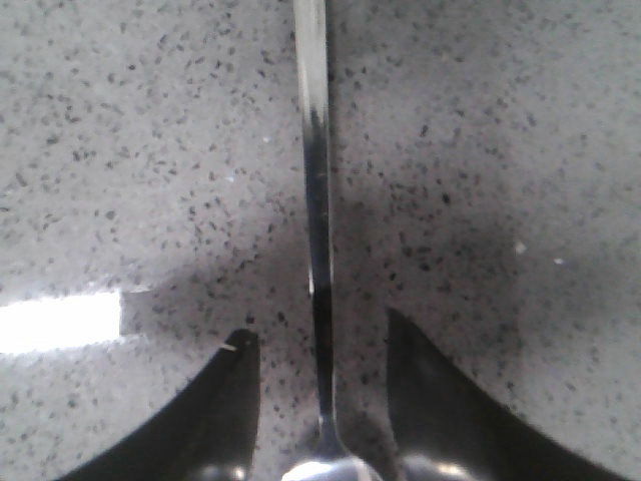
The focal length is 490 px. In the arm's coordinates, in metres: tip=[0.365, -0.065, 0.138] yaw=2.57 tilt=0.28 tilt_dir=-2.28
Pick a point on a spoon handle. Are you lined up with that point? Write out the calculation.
Spoon handle: pixel (305, 24)
Going straight down, the gripper lands at: (324, 328)
Gap right in the picture ≈ -0.003 m
Gap up in the picture ≈ 0.087 m
Picture right, in the arm's axes = (cos(yaw), sin(yaw)) = (cos(2.57), sin(2.57)) = (-0.841, 0.541)
Picture up, in the arm's axes = (-sin(yaw), cos(yaw)) = (-0.541, -0.841)
Move = gap right * picture right + gap up * picture up = -0.003 * (-0.841, 0.541) + 0.087 * (-0.541, -0.841) = (-0.045, -0.075) m
New position = tip + move = (0.365, -0.065) + (-0.045, -0.075) = (0.320, -0.140) m
Distance to move = sqrt((-0.045)^2 + (-0.075)^2) = 0.087 m
Lined up (within 0.02 m)? 0.087 >= 0.02, so no
